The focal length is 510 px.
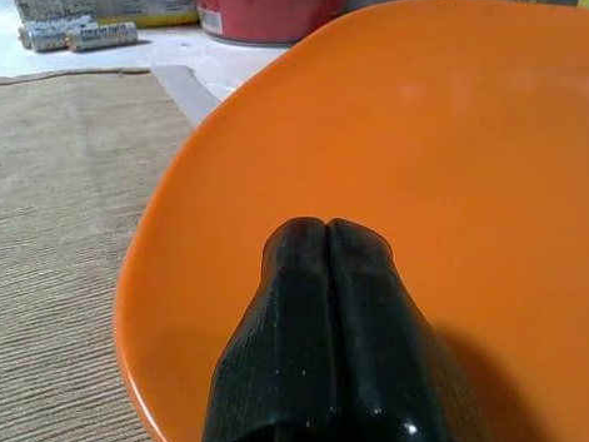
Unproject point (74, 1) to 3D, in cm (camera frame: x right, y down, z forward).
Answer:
(-16.3, -16.2, 36.6)

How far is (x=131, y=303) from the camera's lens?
4.95 inches

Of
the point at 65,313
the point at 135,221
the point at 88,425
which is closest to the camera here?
the point at 88,425

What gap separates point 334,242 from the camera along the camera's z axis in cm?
8.9

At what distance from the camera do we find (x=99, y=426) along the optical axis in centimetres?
10.5

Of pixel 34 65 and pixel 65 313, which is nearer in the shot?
pixel 65 313

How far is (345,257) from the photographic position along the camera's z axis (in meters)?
0.082

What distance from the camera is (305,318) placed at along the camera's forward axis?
0.222 ft

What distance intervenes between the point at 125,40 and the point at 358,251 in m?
0.318

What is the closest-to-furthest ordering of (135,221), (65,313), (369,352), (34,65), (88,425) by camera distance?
(369,352) < (88,425) < (65,313) < (135,221) < (34,65)

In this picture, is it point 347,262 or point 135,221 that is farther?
point 135,221

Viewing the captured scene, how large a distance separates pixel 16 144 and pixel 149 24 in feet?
0.688

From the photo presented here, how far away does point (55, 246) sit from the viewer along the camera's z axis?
0.153m

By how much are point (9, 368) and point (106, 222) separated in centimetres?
5.7

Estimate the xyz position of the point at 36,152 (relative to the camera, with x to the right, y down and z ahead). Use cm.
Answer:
(-10.6, -2.8, 20.6)

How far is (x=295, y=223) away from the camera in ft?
0.316

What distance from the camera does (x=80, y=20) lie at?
0.351 meters

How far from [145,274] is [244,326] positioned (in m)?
0.069

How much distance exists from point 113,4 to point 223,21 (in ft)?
0.311

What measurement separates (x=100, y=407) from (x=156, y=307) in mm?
26

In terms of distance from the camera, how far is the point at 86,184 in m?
0.183

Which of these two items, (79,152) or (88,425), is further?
(79,152)

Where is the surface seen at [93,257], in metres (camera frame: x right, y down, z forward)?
(-0.059, 0.011, 0.147)
